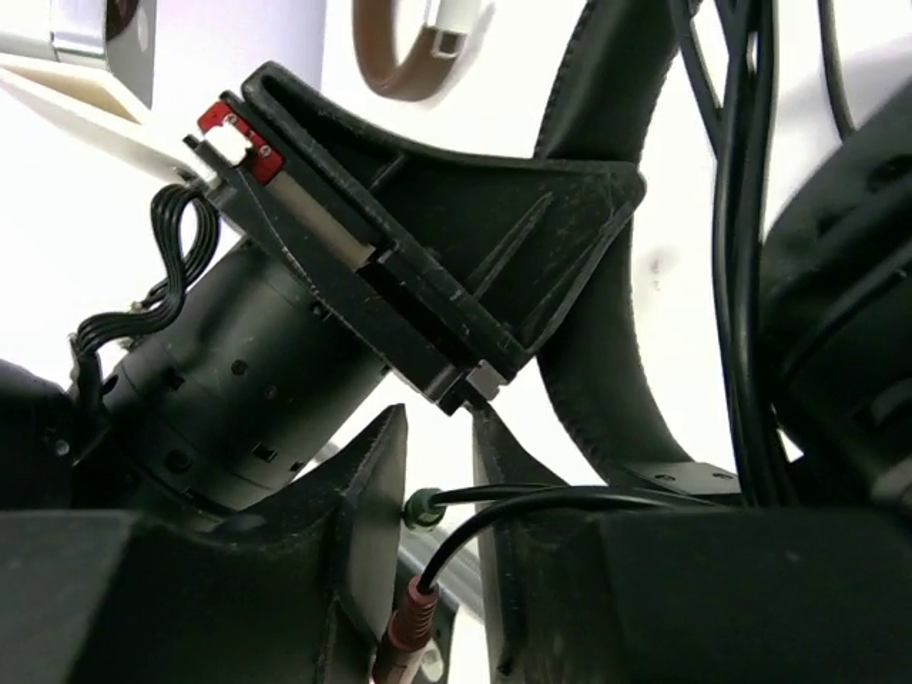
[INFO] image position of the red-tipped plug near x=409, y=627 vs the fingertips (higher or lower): lower
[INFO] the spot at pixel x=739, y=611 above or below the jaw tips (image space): below
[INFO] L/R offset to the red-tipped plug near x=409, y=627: 0.004 meters to the left
